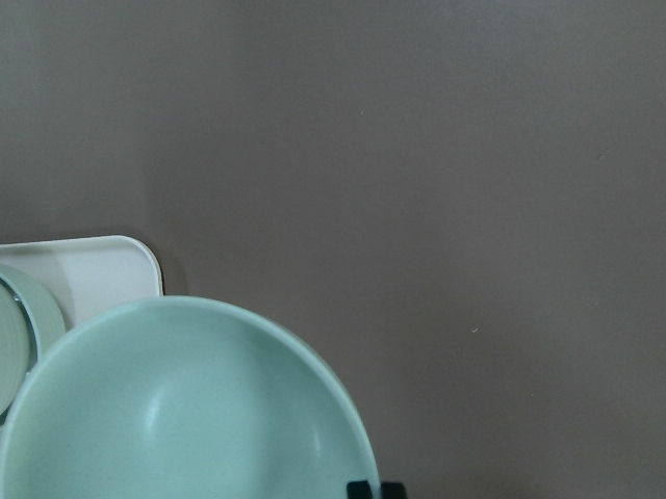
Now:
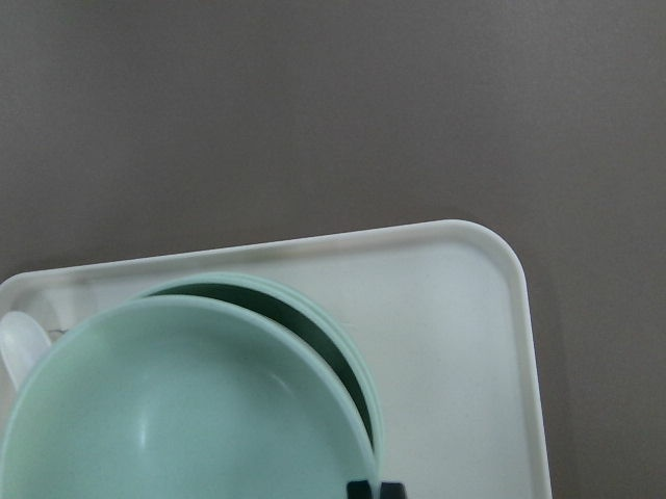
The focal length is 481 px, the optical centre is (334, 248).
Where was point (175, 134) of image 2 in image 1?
out of view
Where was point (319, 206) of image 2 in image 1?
[59, 220]
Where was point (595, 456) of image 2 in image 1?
hidden
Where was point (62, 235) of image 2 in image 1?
out of view
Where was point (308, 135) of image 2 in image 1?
[53, 174]
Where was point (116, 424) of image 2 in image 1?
out of view
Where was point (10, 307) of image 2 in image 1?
out of view
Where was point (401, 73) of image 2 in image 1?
[104, 137]
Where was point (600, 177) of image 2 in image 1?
[211, 212]
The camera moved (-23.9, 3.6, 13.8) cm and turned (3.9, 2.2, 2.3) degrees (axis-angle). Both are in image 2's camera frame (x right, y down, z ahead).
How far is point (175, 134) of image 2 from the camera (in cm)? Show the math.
Match in image 1: out of view, so can't triangulate
Depth by eye ≈ 27.4 cm
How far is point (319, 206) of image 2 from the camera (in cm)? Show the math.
Match in image 1: (59, 220)
Lens distortion: small
Corrected for the turn = (59, 220) rotated by (-3.9, -2.2, -2.3) degrees = (34, 264)
Disparity in x = 34 - 319 = -285 px
Pixels from centre = 34 - 334 = -300 px
Depth = (focal length · move right - pixels from centre · move ahead) / disparity = (481 · (-23.9) - (-300) · 13.8) / (-285) = (-11495.9 - (-4140)) / (-285) = -7355.9 / (-285) = 25.8 cm
